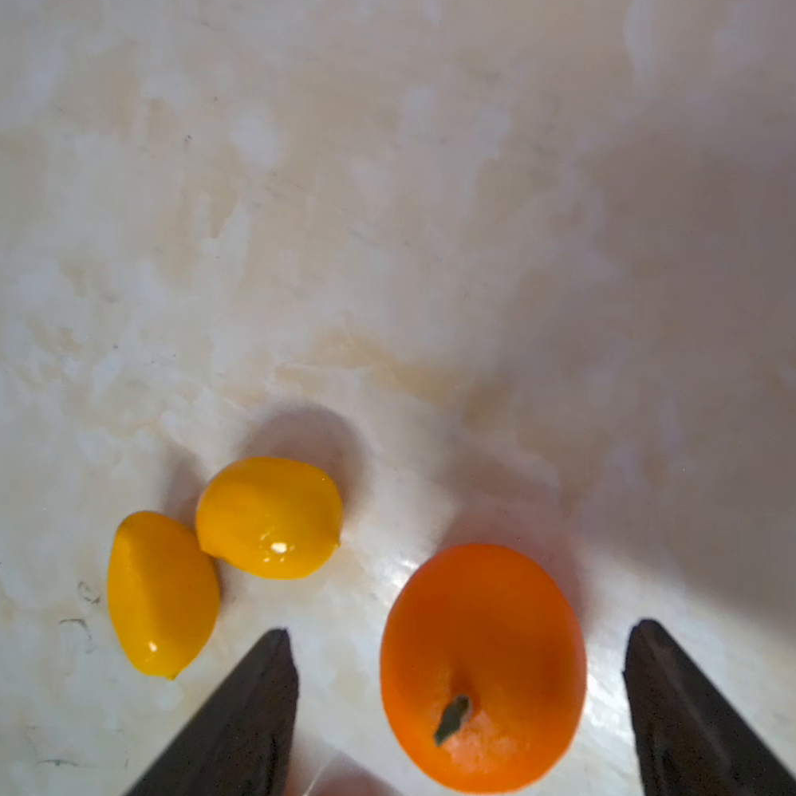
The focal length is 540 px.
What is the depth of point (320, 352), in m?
0.137
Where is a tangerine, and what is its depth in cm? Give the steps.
Location: (484, 661)
Edge pixels: (380, 669), (586, 669)
Size in the image = 586 - 380 = 206 px
Actual size ≈ 4.1 cm
Distance from the camera = focal length · actual size / size in the image = 540 · 4.1 / 206 = 10.7 cm
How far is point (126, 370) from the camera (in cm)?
15.7
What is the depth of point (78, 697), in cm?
17.2
